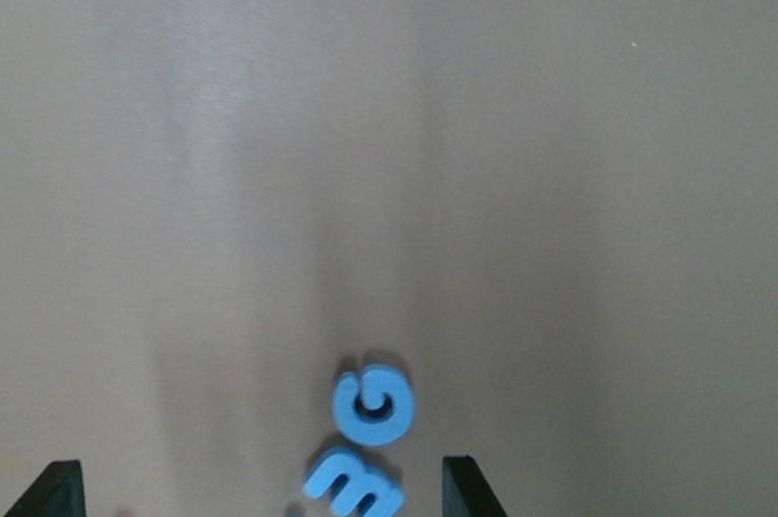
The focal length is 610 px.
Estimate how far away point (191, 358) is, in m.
0.247
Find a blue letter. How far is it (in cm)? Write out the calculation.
Pixel: (370, 492)
Edges: (317, 464), (392, 516)
Size in the image = √((392 - 317)² + (516 - 464)²) = 91 px
Actual size ≈ 3.8 cm
Depth = focal length × actual size / size in the image = 610 × 3.8 / 91 = 25.5 cm
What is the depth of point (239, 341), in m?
0.245
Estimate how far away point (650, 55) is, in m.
0.224
